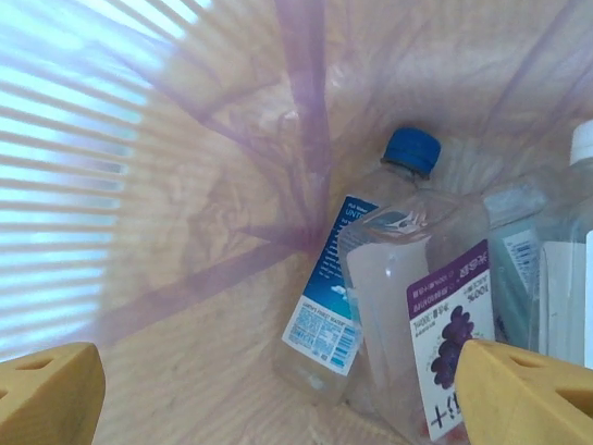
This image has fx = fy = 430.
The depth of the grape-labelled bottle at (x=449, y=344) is 20.5 centimetres.
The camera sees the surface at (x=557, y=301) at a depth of 19.0 centimetres.
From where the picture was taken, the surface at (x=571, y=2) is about 12.0 centimetres away.
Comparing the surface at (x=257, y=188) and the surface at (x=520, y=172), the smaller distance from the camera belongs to the surface at (x=257, y=188).
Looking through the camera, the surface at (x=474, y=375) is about 9.0 centimetres away.
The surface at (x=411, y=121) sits 24.2 centimetres from the camera.
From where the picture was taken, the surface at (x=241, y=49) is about 13.1 centimetres away.
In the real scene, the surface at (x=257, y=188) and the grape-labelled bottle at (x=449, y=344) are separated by 11.5 centimetres, point to point.
